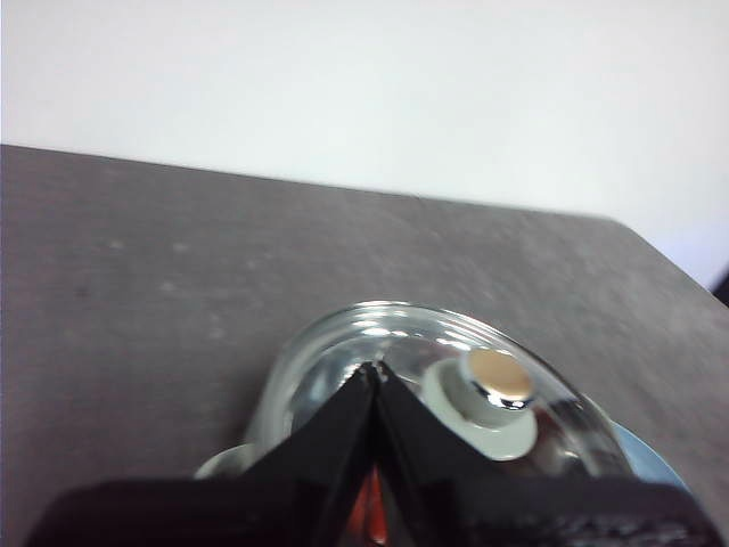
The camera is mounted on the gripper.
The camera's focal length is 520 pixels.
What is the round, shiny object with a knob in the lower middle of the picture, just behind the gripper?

It is a see-through lid with a metal rim.

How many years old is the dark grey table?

I can't tell the table's age from a photo.

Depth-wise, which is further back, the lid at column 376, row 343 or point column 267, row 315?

point column 267, row 315

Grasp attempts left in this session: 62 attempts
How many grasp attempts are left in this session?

There are 62 attempts left in this session.

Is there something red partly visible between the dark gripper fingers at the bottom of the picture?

Yes, there is.

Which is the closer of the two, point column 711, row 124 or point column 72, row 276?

point column 72, row 276

